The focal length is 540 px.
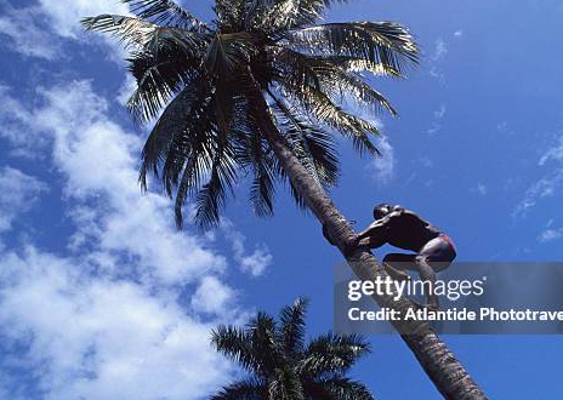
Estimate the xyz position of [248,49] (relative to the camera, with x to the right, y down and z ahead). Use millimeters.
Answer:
(-637, -2871, 10375)

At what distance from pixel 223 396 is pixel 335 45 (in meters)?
15.6

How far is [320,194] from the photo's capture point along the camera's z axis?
334 inches

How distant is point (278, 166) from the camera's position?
12784 millimetres

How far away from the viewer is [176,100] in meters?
10.9

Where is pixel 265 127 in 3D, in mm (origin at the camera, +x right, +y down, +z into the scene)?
(-309, -1355, 10224)

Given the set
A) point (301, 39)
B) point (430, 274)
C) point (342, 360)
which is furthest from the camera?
point (342, 360)

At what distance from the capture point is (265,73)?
11.2 meters

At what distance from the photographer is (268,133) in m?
10.1

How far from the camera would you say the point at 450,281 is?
7.62 m

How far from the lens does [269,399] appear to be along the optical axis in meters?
20.1

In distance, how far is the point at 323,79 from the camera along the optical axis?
11.2 metres

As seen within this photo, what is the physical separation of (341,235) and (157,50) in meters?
4.74

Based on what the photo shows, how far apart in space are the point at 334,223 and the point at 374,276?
137 centimetres

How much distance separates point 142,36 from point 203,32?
1.35m

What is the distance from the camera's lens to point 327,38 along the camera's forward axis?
10.7 metres

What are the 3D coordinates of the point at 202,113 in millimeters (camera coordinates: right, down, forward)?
(-1663, -1814, 11361)

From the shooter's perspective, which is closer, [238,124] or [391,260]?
[391,260]

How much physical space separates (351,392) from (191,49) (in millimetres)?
15711

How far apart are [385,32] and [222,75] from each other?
3273mm

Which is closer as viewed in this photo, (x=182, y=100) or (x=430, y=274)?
(x=430, y=274)

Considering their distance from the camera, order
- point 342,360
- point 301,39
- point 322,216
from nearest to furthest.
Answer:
point 322,216
point 301,39
point 342,360
